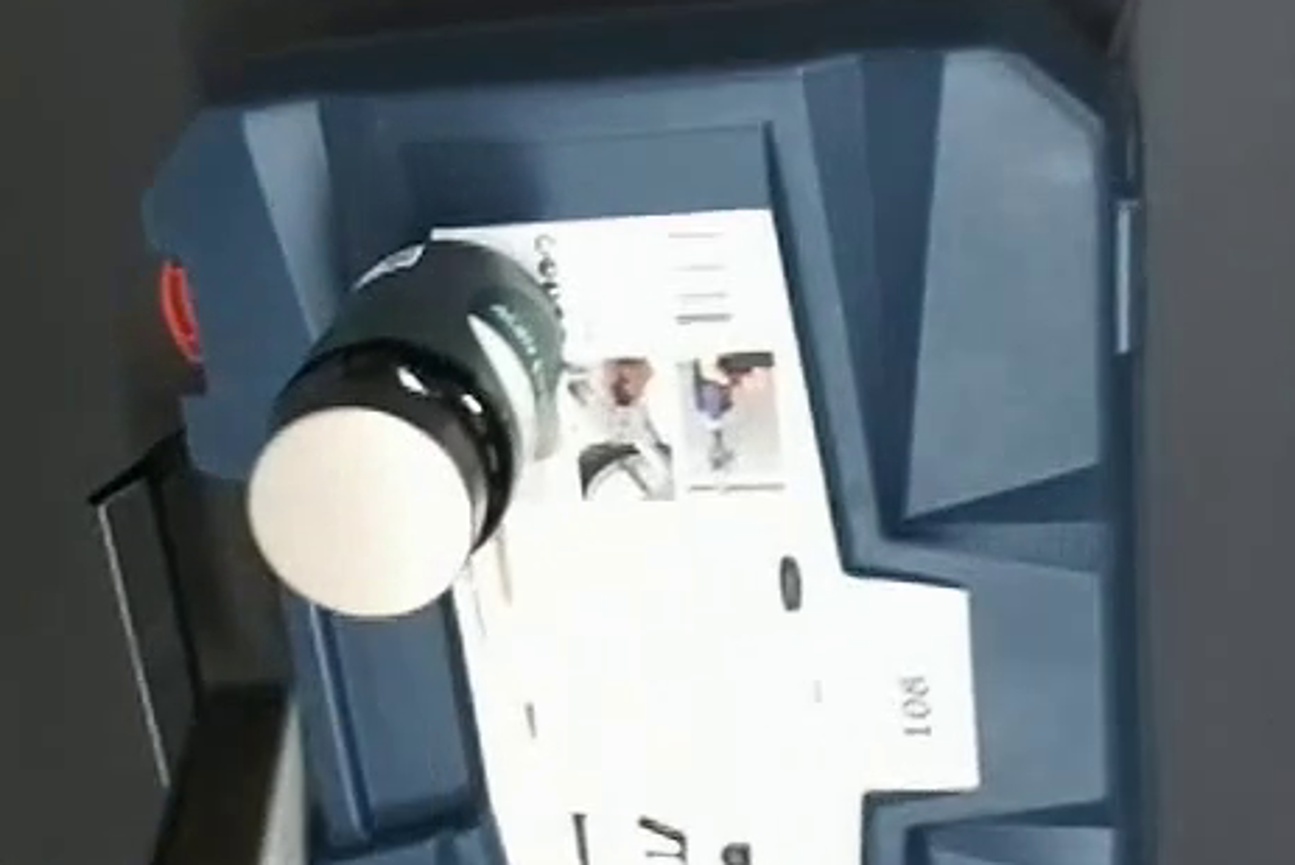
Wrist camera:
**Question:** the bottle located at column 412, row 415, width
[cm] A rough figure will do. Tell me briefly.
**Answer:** The width across the bottle located at column 412, row 415 works out to 6 cm.

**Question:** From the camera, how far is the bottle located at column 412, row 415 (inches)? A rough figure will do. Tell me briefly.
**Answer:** The bottle located at column 412, row 415 sits 19 in from the camera.

